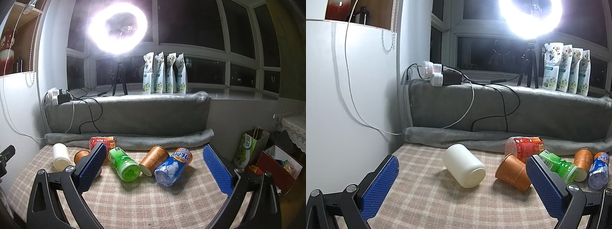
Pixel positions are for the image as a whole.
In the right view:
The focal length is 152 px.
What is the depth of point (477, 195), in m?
0.295
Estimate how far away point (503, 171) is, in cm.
31.4
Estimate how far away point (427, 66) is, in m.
0.454
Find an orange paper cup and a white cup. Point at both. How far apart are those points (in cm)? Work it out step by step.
Orange paper cup: pixel (512, 175), depth: about 30.0 cm
White cup: pixel (464, 165), depth: about 30.6 cm
Offset across the image: about 10.9 cm
Depth offset = 30.6 - 30.0 = 0.6 cm
Straight-line distance = sqrt(offset across the image^2 + depth offset^2) = sqrt(10.9^2 + 0.6^2) = 10.9 cm
